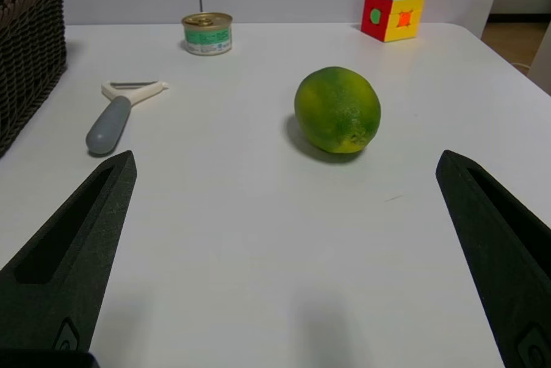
### Next: the grey-handled peeler seen at (110, 123) or the small tin seen at (206, 33), which is closer to the camera?
the grey-handled peeler

### Which object, the green fruit seen at (337, 110) or the coloured cube seen at (392, 13), has more distance to the camera?
the coloured cube

### For the green fruit seen at (337, 110), is its width over 100 millimeters? (yes/no)
no

